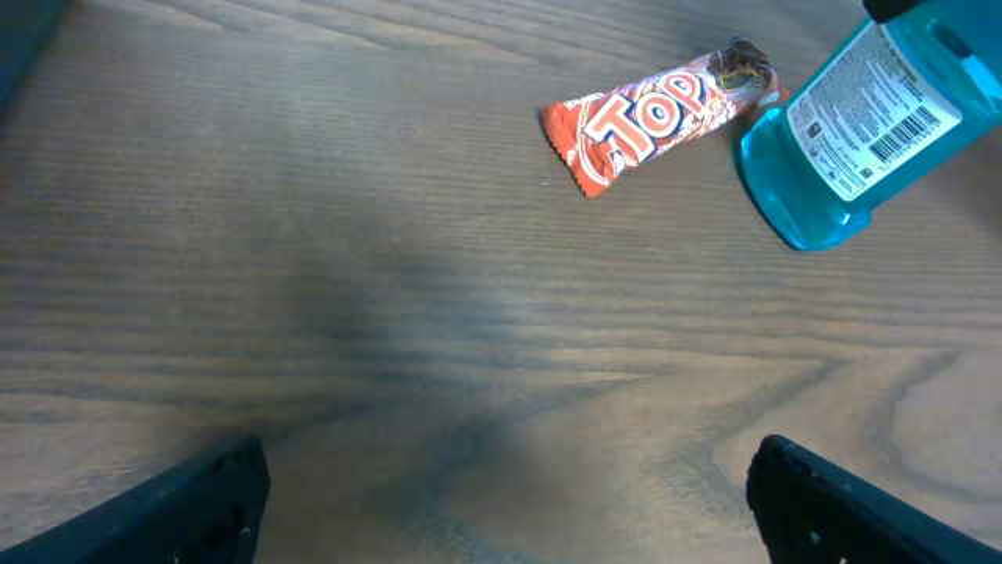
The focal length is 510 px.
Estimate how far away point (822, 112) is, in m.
0.238
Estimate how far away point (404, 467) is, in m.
0.174
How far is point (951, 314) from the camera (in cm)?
28.2
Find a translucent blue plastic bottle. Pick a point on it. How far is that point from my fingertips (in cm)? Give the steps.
Where the fingertips would meet: pixel (499, 463), depth ≈ 9.5 cm
Translucent blue plastic bottle: pixel (899, 101), depth ≈ 20.7 cm
Ahead = object depth − fingertip depth = 20.7 − 9.5 = 11.2 cm
Right of the fingertips ≈ 16.3 cm
Down from the fingertips ≈ -10.8 cm
Distance = √(ahead² + right² + down²) = √(11.2² + 16.3² + (-10.8)²) = 22.5 cm
